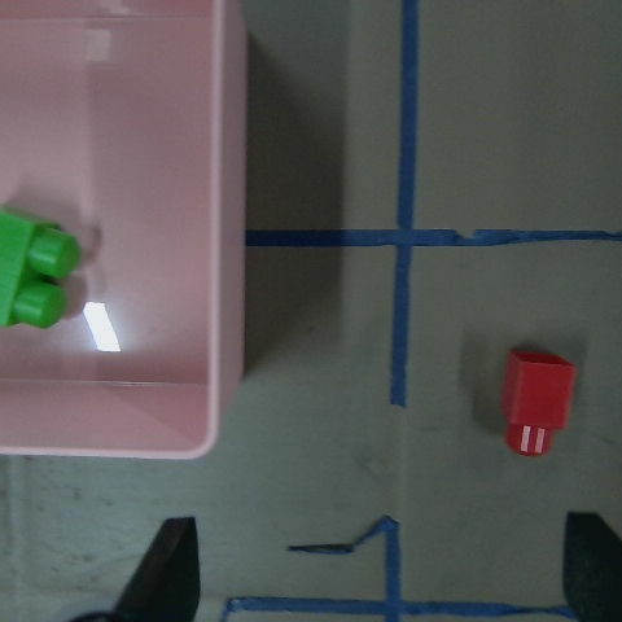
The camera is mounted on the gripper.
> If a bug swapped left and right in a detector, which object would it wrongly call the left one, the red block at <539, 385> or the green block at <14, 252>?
The red block
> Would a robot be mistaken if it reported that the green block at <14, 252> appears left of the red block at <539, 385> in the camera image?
No
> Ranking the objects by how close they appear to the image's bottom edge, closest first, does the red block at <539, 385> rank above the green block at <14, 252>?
Yes
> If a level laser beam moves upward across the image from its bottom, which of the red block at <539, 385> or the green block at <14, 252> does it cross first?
The red block
